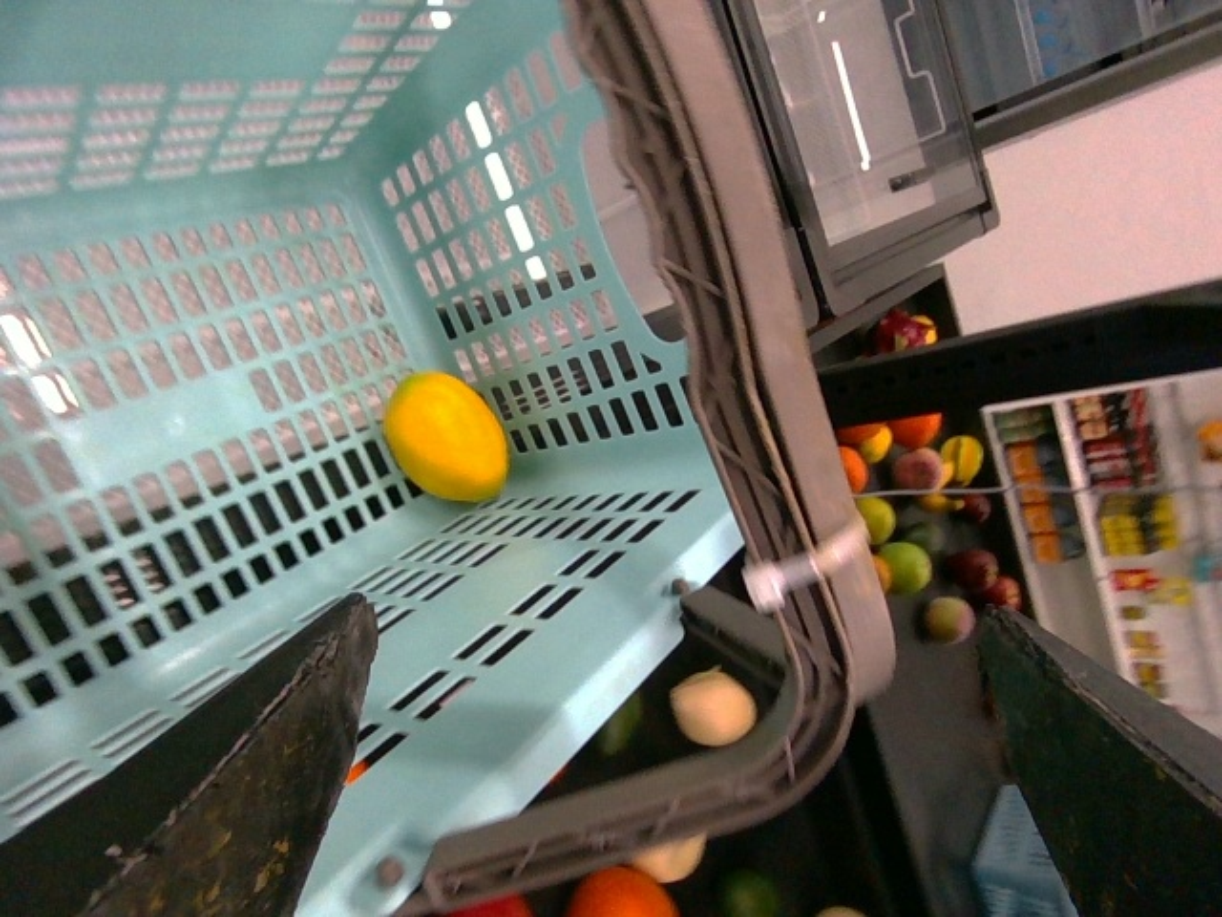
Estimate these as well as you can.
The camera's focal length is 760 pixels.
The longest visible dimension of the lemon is 0.08 m.
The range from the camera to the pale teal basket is 0.37 m.
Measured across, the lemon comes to 0.06 m.
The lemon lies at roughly 0.39 m from the camera.
